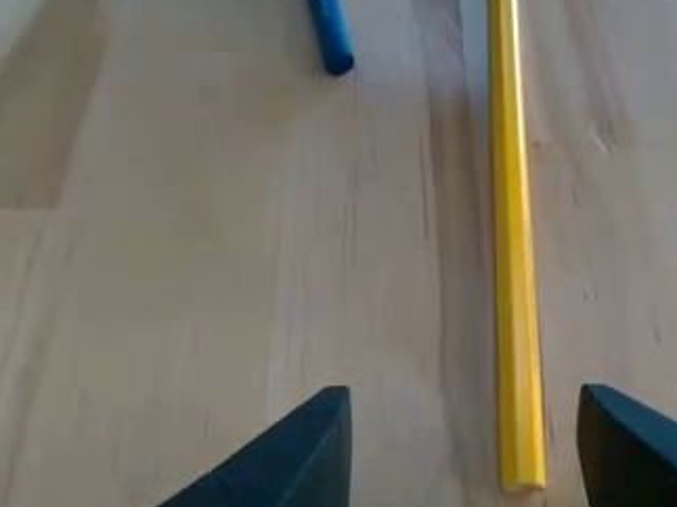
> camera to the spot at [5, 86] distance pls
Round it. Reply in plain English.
In this image, the depth of the spot at [5, 86] is roughly 18 centimeters.
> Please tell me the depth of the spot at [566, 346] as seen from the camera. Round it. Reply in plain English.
The depth at the spot at [566, 346] is 13 centimeters.
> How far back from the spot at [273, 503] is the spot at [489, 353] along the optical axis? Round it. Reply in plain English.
From the viewpoint, the spot at [489, 353] is farther than the spot at [273, 503] by approximately 6 centimeters.
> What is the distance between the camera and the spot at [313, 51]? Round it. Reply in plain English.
Looking through the camera, the spot at [313, 51] is about 18 centimeters away.
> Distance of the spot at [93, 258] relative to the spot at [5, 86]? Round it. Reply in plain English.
As the crow flies, the spot at [5, 86] to the spot at [93, 258] is 6 centimeters.
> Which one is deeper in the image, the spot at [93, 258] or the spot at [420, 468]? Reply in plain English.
Checking the spot at [420, 468] against the spot at [93, 258], the farther from the camera turns out to be the spot at [93, 258].
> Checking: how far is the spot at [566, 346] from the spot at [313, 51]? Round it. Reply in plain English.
The spot at [566, 346] and the spot at [313, 51] sit about 10 centimeters from each other.
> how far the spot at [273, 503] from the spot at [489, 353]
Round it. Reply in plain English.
The distance from the spot at [273, 503] to the spot at [489, 353] is 7 centimeters.
